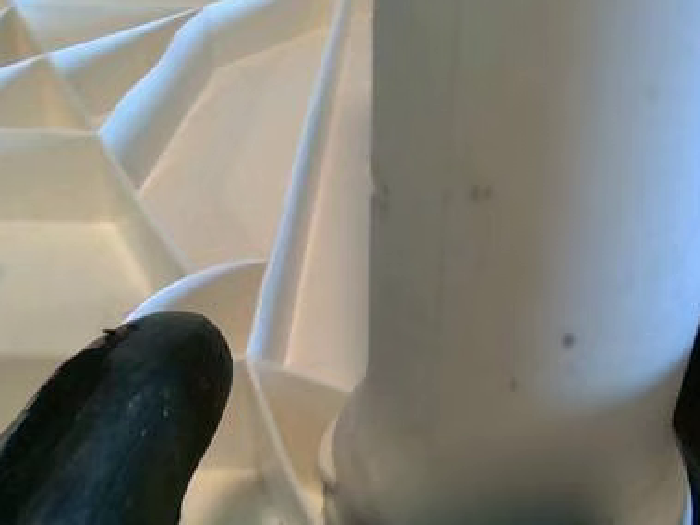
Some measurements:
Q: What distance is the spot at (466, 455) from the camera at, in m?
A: Approximately 0.077 m
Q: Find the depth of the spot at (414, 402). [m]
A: Approximately 0.078 m
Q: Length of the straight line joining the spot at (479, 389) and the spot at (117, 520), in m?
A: Approximately 0.035 m
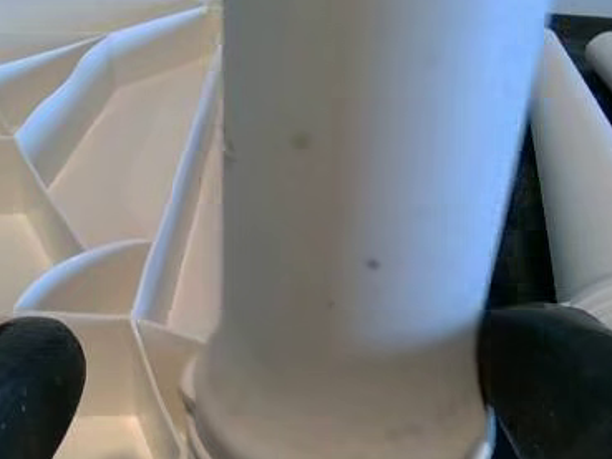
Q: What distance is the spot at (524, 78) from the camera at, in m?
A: Approximately 0.071 m
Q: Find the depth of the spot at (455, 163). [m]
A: Approximately 0.067 m
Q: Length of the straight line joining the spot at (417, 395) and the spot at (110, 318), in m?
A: Approximately 0.071 m
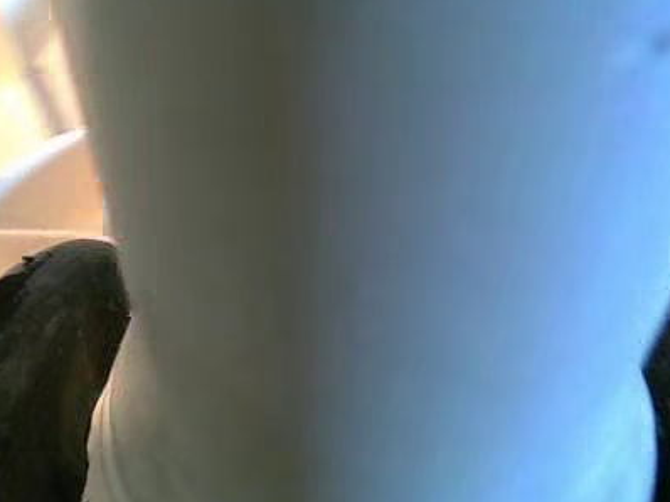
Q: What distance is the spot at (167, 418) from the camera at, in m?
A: Approximately 0.061 m
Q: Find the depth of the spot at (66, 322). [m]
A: Approximately 0.069 m
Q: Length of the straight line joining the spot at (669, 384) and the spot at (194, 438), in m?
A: Approximately 0.046 m
